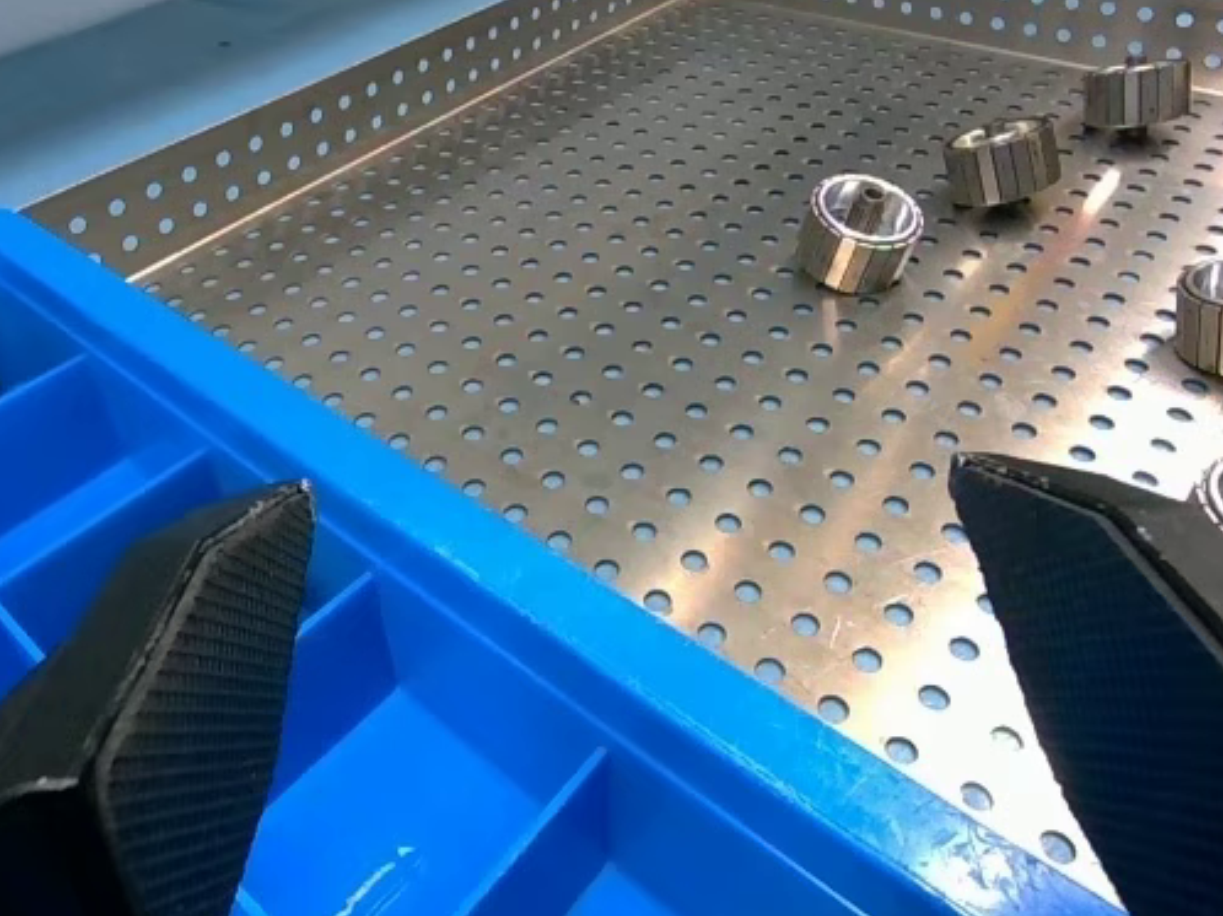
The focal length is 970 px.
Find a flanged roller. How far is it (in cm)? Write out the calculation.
Location: (863, 227)
Opposite edges: (806, 214), (906, 254)
Size in the image = sqrt((906 - 806)^2 + (254 - 214)^2) = 108 px
Physical size ≈ 3.3 cm
Distance = focal length * physical size / size in the image = 970 * 3.3 / 108 = 29.6 cm
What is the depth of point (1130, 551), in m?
0.075
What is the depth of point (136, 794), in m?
0.064
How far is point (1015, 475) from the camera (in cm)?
9.5
